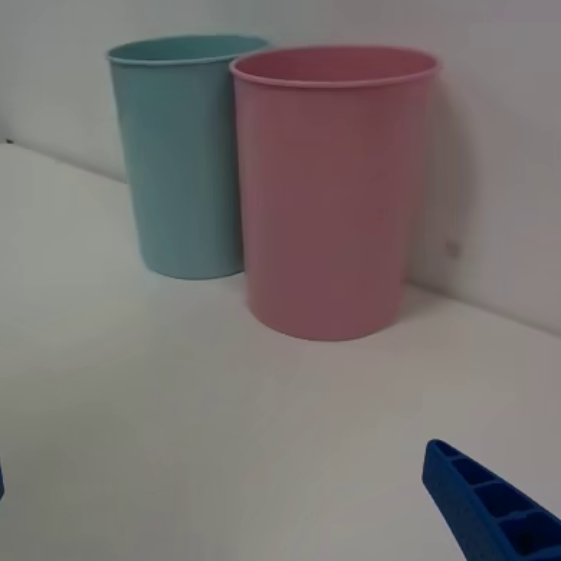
What's the span of the pink bin at pixel x=331, y=166 along its longest direction?
Answer:
approximately 261 millimeters
Depth of the light blue bin at pixel x=176, y=115 from the viewer?
Answer:
approximately 510 millimeters
What's the minimum gripper opening that fits around the pink bin at pixel x=331, y=166?
Answer:
approximately 146 millimeters
Find the depth of the pink bin at pixel x=331, y=166.
Answer:
approximately 416 millimeters
